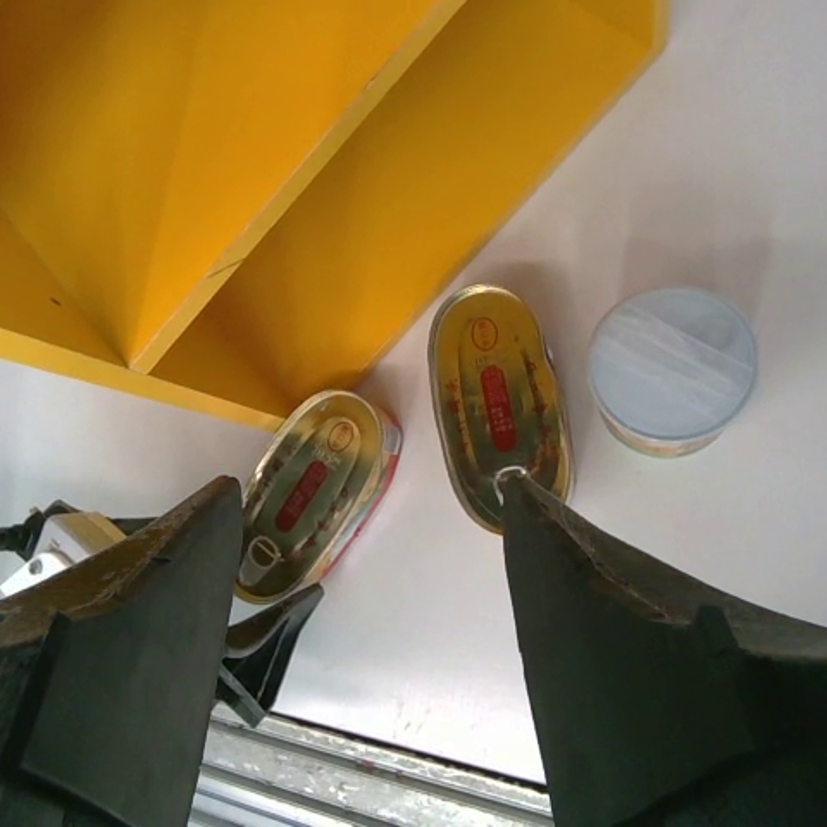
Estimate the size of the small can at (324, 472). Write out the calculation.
Actual size ≈ 14.5 cm
Opposite edges: (250, 602), (366, 401)
Apparent size = √((366 − 250)² + (602 − 401)²) = 232 px
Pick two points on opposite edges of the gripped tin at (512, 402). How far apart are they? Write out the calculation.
Actual size ≈ 7.0 cm
Opposite edges: (439, 421), (559, 391)
Apparent size = √((559 − 439)² + (421 − 391)²) = 124 px
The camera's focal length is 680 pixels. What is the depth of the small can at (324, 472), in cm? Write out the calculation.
Distance = focal length × actual size ÷ apparent size = 680 × 14.5 ÷ 232 = 42.5 cm
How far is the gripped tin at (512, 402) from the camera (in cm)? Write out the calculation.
Distance = focal length × actual size ÷ apparent size = 680 × 7.0 ÷ 124 = 38.4 cm
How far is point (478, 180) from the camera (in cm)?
44.3
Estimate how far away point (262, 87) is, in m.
0.289
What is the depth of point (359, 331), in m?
0.456
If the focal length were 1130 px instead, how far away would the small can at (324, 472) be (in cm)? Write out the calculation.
Distance = focal length × actual size ÷ apparent size = 1130 × 14.5 ÷ 232 = 70.6 cm
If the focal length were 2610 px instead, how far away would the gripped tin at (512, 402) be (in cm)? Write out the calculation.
Distance = focal length × actual size ÷ apparent size = 2610 × 7.0 ÷ 124 = 147.3 cm
